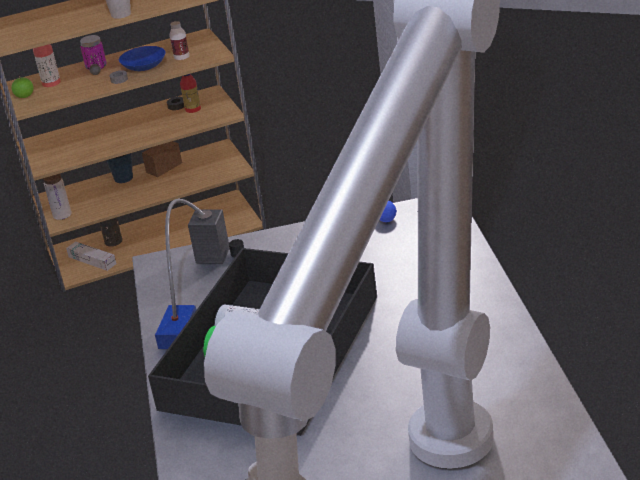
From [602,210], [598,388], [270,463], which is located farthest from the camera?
[602,210]

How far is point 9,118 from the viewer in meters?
3.873

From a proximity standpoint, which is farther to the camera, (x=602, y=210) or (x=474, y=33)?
(x=602, y=210)

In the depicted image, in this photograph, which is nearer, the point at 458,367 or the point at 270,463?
the point at 270,463

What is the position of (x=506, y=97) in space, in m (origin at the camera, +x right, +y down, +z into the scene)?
(0.717, -0.548, 4.688)

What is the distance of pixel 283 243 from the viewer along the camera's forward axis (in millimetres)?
2408

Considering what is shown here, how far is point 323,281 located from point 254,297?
93.5 centimetres

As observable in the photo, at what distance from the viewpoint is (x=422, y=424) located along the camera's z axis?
1869 millimetres

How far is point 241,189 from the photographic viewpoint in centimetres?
433.9

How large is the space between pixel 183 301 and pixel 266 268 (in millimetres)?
168

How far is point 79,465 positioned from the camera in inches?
126.89

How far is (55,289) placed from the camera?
3942mm

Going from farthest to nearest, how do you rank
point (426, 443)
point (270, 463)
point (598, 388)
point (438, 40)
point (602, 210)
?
point (602, 210) > point (598, 388) > point (426, 443) > point (438, 40) > point (270, 463)

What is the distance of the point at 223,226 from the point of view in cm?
237.2

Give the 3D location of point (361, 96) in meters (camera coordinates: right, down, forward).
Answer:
(0.165, -0.570, 4.842)

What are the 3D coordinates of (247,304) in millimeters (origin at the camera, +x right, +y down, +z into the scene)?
(-133, 119, 2244)

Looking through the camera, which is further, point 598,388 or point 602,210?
point 602,210

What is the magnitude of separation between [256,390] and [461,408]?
1.974ft

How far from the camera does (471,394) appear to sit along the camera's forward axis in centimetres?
181.3

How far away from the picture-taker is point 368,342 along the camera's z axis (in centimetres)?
211.1

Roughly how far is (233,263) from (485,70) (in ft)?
9.473

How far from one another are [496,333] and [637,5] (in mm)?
3439

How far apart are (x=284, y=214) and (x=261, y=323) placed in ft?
9.404
